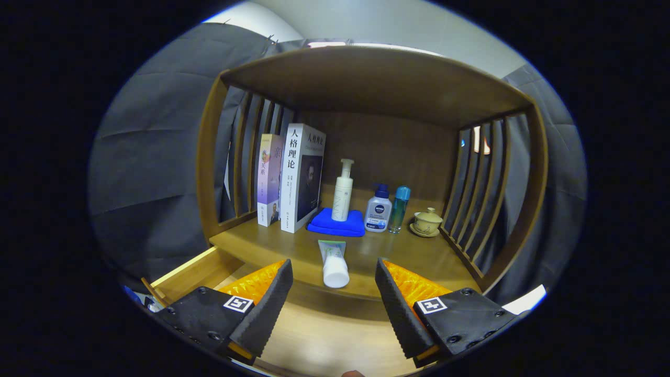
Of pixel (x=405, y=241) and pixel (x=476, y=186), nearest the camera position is pixel (x=476, y=186).
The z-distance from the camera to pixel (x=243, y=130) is 316 millimetres.
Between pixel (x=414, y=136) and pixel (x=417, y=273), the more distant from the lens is pixel (x=414, y=136).
